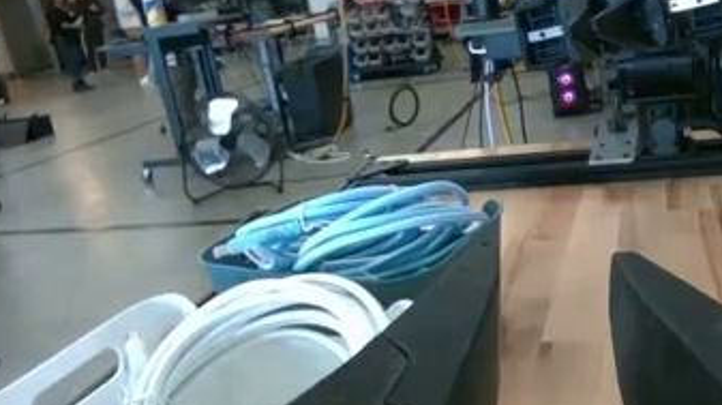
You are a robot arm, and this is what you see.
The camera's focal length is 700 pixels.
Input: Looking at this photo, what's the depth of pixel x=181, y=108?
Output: 3.79m.
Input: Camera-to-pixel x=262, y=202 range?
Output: 3.15m.
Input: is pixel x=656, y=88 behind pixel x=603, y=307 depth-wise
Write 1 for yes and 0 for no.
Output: 1
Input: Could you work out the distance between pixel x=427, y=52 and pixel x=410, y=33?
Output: 0.16m.
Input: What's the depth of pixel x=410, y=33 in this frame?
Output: 4.39m.
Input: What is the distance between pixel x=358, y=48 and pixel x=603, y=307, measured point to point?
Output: 4.19m.
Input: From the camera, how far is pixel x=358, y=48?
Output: 4.46m.
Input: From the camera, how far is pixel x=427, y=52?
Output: 4.39m.
